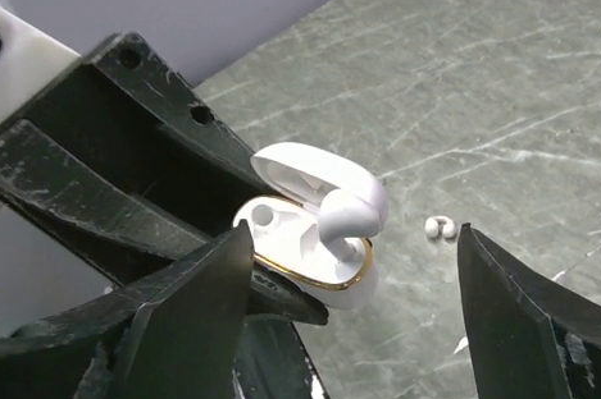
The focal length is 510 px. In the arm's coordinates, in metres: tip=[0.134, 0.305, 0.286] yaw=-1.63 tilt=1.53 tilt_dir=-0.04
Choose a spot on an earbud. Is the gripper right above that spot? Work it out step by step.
Earbud: at (345, 215)
Spot straight below the gripper: (352, 239)
Offset right in the picture ~ 0.001 m
Offset up in the picture ~ 0.004 m
Picture right, in the arm's axes = (cos(yaw), sin(yaw)) = (cos(-1.63), sin(-1.63)) = (-0.059, -0.998)
Picture up, in the arm's axes = (-sin(yaw), cos(yaw)) = (0.998, -0.059)
Move = offset right * picture right + offset up * picture up = 0.001 * (-0.059, -0.998) + 0.004 * (0.998, -0.059) = (0.004, -0.001) m
Goal = tip + move = (0.134, 0.305) + (0.004, -0.001) = (0.138, 0.304) m
Distance to move = sqrt(0.004**2 + (-0.001)**2) = 0.004 m
Lined up (within 0.02 m)? 0.004 < 0.02, so yes
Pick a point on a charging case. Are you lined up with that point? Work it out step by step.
Charging case: at (300, 170)
Spot straight below the gripper: (352, 239)
Offset right in the picture ~ -0.017 m
Offset up in the picture ~ 0.025 m
Picture right, in the arm's axes = (cos(yaw), sin(yaw)) = (cos(-1.63), sin(-1.63)) = (-0.059, -0.998)
Picture up, in the arm's axes = (-sin(yaw), cos(yaw)) = (0.998, -0.059)
Move = offset right * picture right + offset up * picture up = -0.017 * (-0.059, -0.998) + 0.025 * (0.998, -0.059) = (0.026, 0.015) m
Goal = tip + move = (0.134, 0.305) + (0.026, 0.015) = (0.160, 0.320) m
Distance to move = sqrt(0.026**2 + 0.015**2) = 0.030 m
Lined up (within 0.02 m)? 0.030 >= 0.02, so no
